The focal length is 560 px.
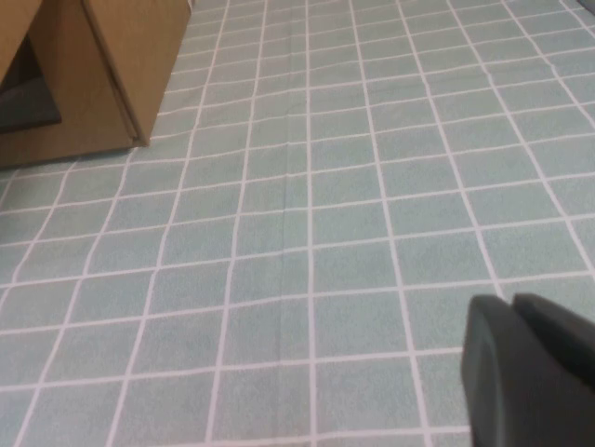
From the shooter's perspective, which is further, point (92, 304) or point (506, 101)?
point (506, 101)

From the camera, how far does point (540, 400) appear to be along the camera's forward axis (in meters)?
0.074

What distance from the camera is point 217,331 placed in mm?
306

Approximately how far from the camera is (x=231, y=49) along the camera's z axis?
60.1cm

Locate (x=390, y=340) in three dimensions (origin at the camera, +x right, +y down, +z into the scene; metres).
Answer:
(0.050, 0.055, 0.283)

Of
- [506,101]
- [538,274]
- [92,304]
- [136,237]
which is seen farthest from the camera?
[506,101]

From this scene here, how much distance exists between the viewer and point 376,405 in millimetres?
257

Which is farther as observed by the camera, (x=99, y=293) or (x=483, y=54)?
(x=483, y=54)

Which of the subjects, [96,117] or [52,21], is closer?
[52,21]

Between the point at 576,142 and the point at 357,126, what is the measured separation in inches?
6.08

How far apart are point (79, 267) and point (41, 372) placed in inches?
3.19

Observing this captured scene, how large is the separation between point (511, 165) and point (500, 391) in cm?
32.2

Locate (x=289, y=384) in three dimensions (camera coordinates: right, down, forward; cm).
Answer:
(0.0, 7.5, 27.3)

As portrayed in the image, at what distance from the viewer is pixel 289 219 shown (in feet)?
1.212

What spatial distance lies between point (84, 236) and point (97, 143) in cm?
10.2

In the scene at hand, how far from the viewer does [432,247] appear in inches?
12.92

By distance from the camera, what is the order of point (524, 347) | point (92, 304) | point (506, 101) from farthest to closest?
point (506, 101)
point (92, 304)
point (524, 347)

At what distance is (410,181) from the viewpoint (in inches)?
14.91

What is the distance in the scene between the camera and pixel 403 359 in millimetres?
273

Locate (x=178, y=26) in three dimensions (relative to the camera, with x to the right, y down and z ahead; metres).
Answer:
(-0.123, -0.225, 0.624)

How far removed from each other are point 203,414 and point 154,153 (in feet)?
0.843

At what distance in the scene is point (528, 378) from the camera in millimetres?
80

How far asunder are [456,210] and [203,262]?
160 millimetres
